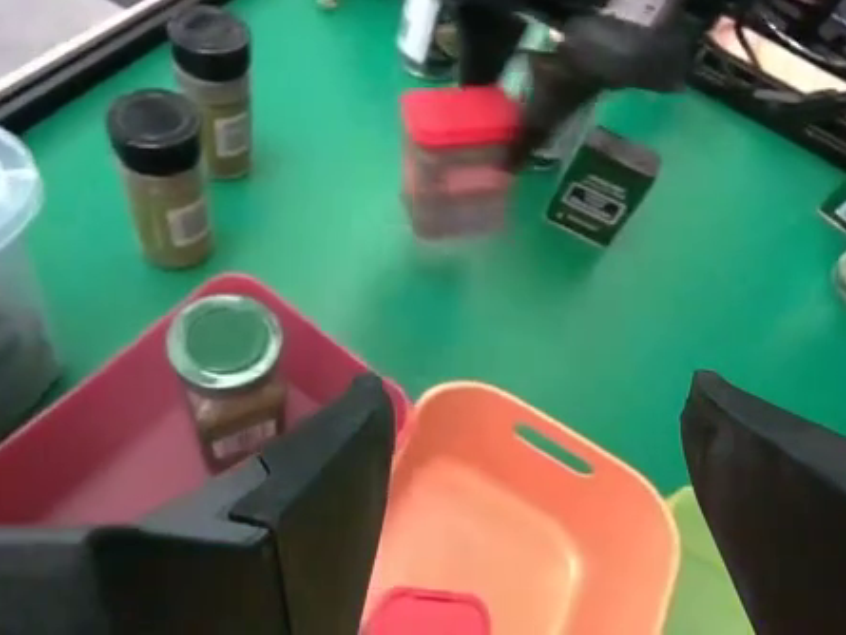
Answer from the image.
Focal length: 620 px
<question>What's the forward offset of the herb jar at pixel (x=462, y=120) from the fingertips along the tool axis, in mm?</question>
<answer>256 mm</answer>
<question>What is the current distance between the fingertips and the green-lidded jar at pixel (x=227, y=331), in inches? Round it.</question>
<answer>7 in</answer>
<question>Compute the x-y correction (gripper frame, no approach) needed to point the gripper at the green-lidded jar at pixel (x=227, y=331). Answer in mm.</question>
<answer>left 115 mm, then down 45 mm</answer>
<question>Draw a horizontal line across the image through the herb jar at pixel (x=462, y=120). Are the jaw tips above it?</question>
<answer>nope</answer>
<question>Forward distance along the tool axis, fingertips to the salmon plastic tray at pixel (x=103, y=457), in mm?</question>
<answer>166 mm</answer>
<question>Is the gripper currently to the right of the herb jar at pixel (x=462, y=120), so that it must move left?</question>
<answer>yep</answer>
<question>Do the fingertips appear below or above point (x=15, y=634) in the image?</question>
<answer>above</answer>
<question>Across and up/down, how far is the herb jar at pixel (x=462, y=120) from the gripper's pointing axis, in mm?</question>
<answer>left 20 mm, then up 32 mm</answer>
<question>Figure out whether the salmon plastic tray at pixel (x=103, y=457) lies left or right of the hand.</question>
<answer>left</answer>
